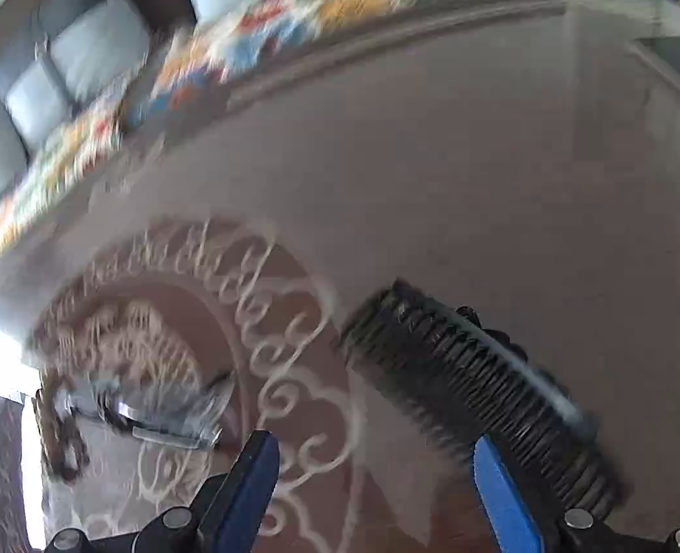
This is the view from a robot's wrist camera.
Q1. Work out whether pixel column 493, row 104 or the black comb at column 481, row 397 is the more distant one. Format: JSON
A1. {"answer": "pixel column 493, row 104"}

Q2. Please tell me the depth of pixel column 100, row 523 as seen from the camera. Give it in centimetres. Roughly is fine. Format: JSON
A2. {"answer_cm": 20}

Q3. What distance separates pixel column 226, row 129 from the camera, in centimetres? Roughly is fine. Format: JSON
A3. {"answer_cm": 35}

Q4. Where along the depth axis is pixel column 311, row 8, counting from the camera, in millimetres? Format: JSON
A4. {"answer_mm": 637}

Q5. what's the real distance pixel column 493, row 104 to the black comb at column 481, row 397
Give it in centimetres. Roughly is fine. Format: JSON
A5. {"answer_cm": 19}

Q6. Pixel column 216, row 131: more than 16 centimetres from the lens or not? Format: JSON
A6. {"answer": true}

